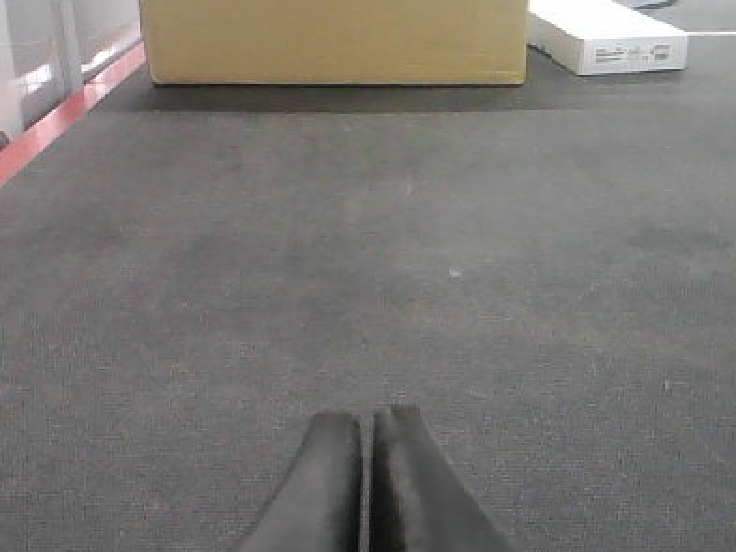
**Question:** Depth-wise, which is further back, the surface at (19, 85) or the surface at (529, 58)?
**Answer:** It's the surface at (529, 58).

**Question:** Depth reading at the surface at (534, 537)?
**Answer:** Roughly 37.7 cm from the viewpoint.

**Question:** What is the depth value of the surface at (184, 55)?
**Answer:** Estimated at 110.1 cm.

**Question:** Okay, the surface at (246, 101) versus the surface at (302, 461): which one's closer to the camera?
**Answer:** It looks like the surface at (302, 461) is nearer.

